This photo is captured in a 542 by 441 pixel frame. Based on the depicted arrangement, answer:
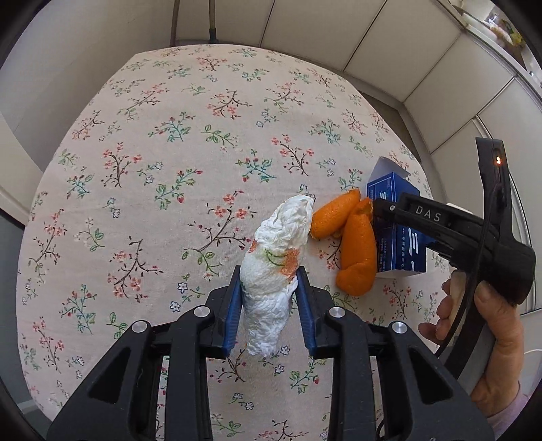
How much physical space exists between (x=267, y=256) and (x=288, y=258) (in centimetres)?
1.0

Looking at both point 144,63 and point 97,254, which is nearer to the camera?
point 97,254

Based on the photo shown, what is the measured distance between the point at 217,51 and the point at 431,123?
96.4cm

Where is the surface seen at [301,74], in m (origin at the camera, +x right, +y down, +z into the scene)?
(0.054, -0.263, 0.303)

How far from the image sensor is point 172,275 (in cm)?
16.0

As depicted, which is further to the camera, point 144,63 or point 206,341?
point 144,63

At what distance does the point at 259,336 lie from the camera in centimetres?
9.7

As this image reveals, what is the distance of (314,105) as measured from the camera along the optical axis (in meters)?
0.28

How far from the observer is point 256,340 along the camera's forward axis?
3.85 inches

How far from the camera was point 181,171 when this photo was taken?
19.5 centimetres

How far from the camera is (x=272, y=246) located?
0.343 ft

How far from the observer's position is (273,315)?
9.8 cm

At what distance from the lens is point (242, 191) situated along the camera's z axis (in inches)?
8.06

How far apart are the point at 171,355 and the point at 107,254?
152 mm

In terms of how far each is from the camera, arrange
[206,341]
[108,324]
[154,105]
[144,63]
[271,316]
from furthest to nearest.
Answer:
[144,63] → [154,105] → [108,324] → [271,316] → [206,341]

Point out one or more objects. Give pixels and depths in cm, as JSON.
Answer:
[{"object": "blue carton", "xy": [403, 258], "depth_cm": 16.9}, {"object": "crumpled white tissue", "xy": [278, 244], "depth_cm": 10.5}, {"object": "flowered tablecloth", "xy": [169, 153], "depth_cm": 19.8}]

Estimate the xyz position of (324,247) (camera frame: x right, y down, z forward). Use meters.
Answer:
(0.054, 0.026, 0.205)
